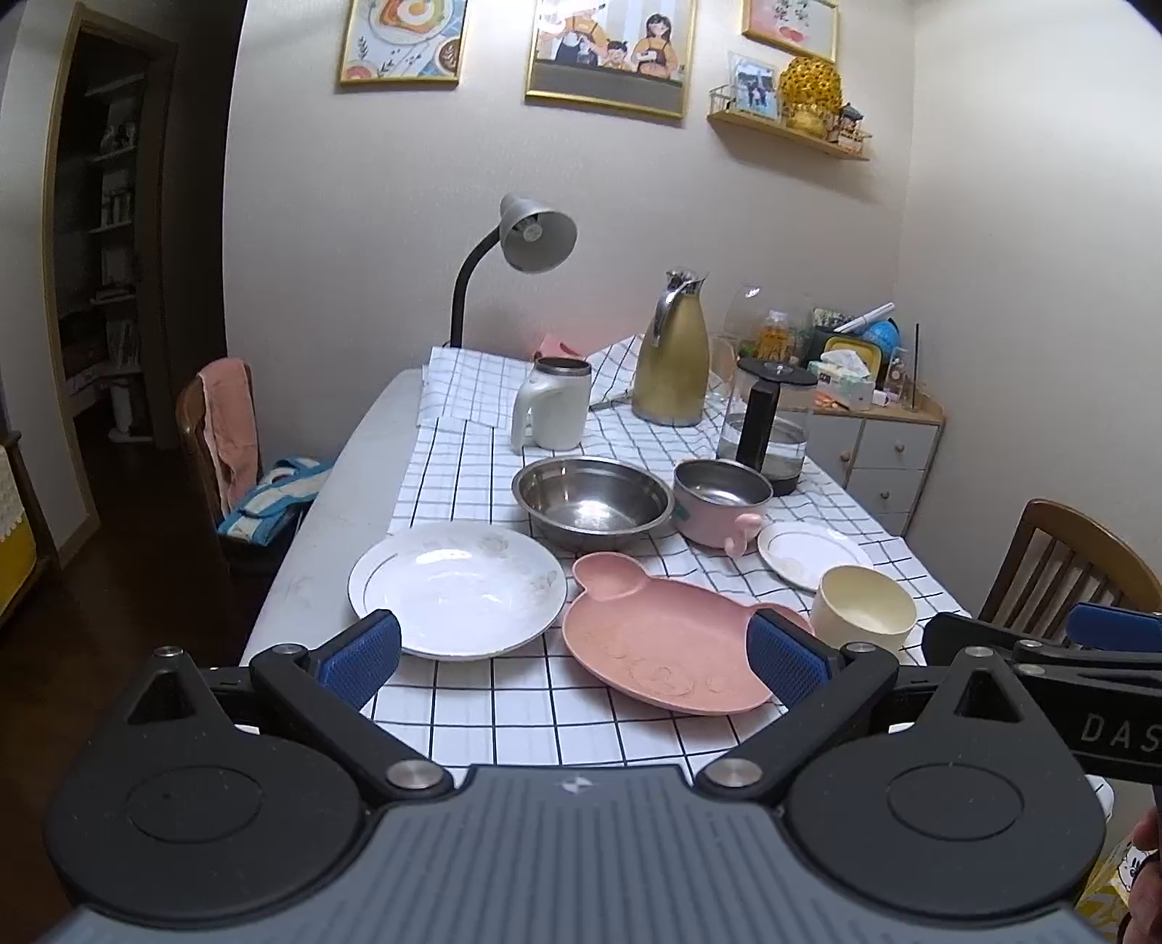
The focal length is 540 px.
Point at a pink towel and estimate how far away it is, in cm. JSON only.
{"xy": [232, 434], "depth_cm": 108.3}
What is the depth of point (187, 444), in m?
0.815
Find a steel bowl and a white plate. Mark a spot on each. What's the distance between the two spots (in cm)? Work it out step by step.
Steel bowl: at (590, 502), depth ≈ 69.6 cm
White plate: at (465, 588), depth ≈ 52.5 cm
Gap in the image plane ≈ 15.1 cm
Depth gap = 69.6 - 52.5 = 17.1 cm
Straight-line distance = √(gap in the image plane² + depth gap²) = √(15.1² + 17.1²) = 22.8 cm
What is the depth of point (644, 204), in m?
1.198
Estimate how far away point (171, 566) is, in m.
1.529
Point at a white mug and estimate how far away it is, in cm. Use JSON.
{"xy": [554, 391], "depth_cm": 80.2}
